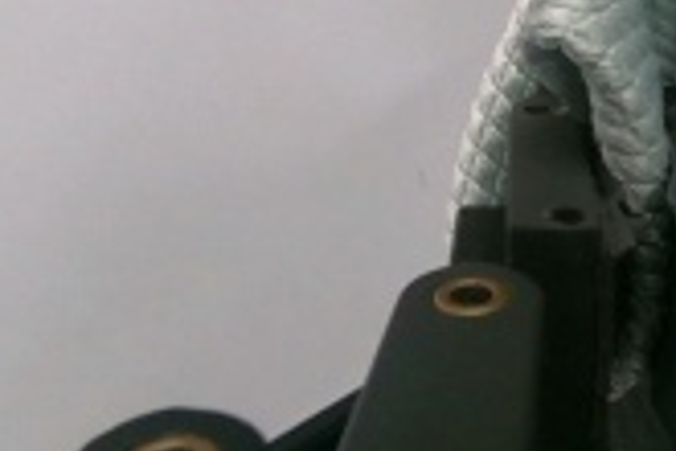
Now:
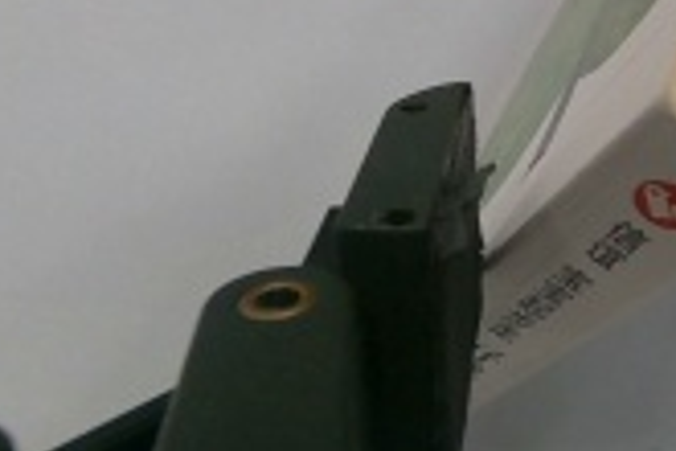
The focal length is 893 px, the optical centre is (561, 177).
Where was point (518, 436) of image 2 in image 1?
hidden
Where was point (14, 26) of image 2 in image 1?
out of view
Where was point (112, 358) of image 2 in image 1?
[259, 161]
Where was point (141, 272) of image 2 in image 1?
[287, 87]
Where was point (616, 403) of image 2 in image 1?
out of view
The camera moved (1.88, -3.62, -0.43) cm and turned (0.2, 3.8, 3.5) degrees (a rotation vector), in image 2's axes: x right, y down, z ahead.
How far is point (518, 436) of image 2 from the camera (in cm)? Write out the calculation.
Same point in image 1: hidden, so can't triangulate
Depth by eye ≈ 18.5 cm
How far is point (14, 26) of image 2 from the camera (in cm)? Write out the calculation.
Same point in image 1: out of view, so can't triangulate
Depth by eye ≈ 23.3 cm
